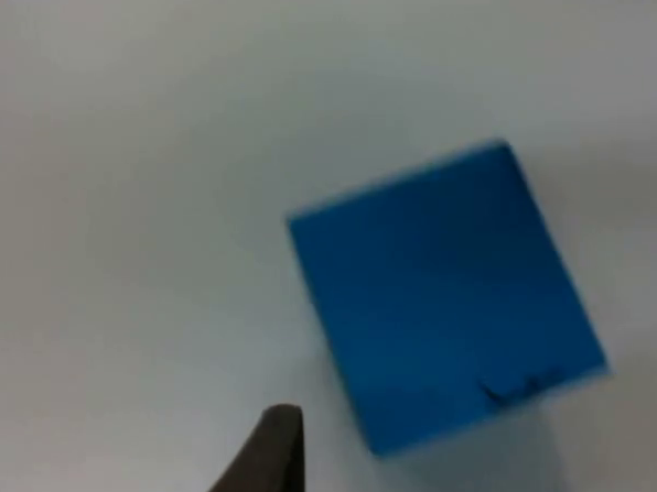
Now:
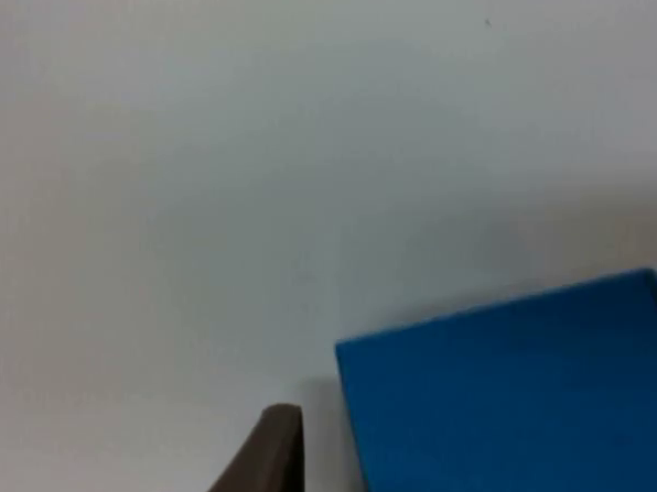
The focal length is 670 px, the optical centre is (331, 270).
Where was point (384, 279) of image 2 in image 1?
[309, 178]
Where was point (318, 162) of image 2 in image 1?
[244, 89]
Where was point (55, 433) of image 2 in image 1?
[56, 326]
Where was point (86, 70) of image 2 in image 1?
[40, 30]
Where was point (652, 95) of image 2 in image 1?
[507, 10]
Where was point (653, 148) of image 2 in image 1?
[511, 53]
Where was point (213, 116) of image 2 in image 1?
[152, 58]
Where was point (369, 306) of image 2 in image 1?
[299, 201]
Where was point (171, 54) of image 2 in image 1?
[110, 10]
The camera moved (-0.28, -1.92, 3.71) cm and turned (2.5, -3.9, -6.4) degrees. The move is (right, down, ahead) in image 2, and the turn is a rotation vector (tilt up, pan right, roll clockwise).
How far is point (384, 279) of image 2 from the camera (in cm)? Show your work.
Match in image 1: (309, 178)
Lens distortion: small
Corrected for the turn = (309, 178) rotated by (-2.5, 3.9, 6.4) degrees = (363, 208)
Disparity in y = 208 - 279 = -71 px
Pixels from centre = 208 - 270 = -62 px
Depth = (focal length × move down - pixels from centre × move ahead) / disparity = (670 × (-1.92) - (-62) × 3.71) / (-71) = (-1286.4 - (-230.02)) / (-71) = -1056.38 / (-71) = 14.9 cm
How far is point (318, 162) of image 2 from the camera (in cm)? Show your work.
Match in image 1: (244, 89)
Lens distortion: small
Corrected for the turn = (244, 89) rotated by (-2.5, 3.9, 6.4) degrees = (309, 115)
Disparity in y = 115 - 162 = -47 px
Pixels from centre = 115 - 270 = -155 px
Depth = (focal length × move down - pixels from centre × move ahead) / disparity = (670 × (-1.92) - (-155) × 3.71) / (-47) = (-1286.4 - (-575.05)) / (-47) = -711.35 / (-47) = 15.1 cm
